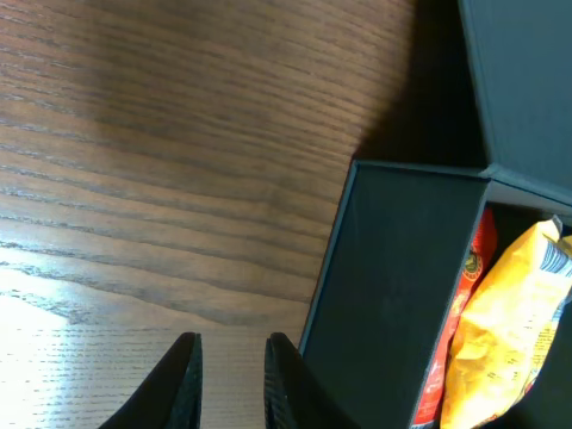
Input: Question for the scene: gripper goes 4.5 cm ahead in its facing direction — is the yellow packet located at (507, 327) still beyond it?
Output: Yes.
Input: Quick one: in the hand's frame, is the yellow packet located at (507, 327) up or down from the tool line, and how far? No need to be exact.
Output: Go 9 cm down.
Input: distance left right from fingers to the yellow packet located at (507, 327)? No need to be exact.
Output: Maybe 17 cm right.
